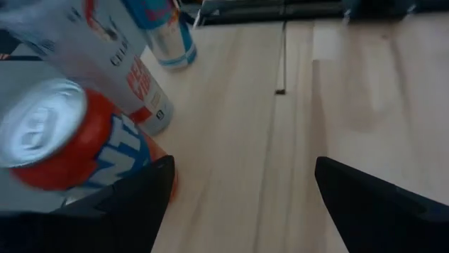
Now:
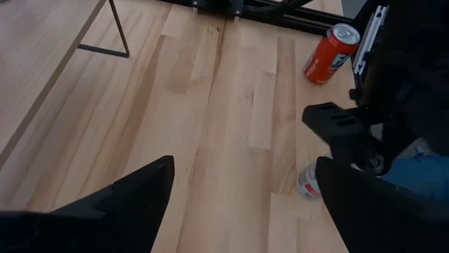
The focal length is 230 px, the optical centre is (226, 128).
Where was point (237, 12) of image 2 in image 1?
[411, 9]
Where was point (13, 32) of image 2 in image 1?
[208, 98]
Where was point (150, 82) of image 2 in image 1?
[321, 120]
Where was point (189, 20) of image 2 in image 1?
[341, 34]
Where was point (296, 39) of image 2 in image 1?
out of view
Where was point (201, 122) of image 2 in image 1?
[411, 169]
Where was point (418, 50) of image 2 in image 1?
moved
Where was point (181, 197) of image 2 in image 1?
out of view
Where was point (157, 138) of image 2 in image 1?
hidden
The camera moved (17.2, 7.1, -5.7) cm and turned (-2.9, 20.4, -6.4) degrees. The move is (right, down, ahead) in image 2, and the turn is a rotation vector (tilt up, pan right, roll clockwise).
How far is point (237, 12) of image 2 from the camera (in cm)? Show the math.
In image 1: (411, 9)
Lens distortion: small
With the camera's turn undone = (411, 9) rotated by (2.9, -20.4, 6.4) degrees = (315, 32)
Disparity in x = 315 - 237 = 78 px
Pixels from centre = 315 - 226 = 89 px
Depth = (focal length * move right - pixels from centre * move ahead) / disparity = (230 * 17.2 - 89 * (-5.7)) / 78 = (3956 - (-507.3)) / 78 = 4463.3 / 78 = 57.2 cm
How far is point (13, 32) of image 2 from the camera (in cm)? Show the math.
In image 1: (208, 98)
Lens distortion: small
With the camera's turn undone = (208, 98) rotated by (2.9, -20.4, 6.4) degrees = (124, 76)
Disparity in x = 124 - 13 = 111 px
Pixels from centre = 124 - 226 = -102 px
Depth = (focal length * move right - pixels from centre * move ahead) / disparity = (230 * 17.2 - (-102) * (-5.7)) / 111 = (3956 - 581.4) / 111 = 3374.6 / 111 = 30.4 cm
